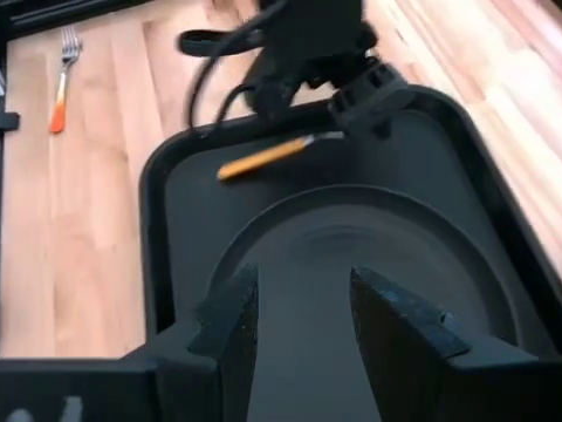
Looking at a transparency of this image from its reverse side, is the tray at column 431, row 164 to the left or right? -> left
From which side should air be blown at the tray at column 431, row 164 to move it away from the photo's middle, left or right? -> left
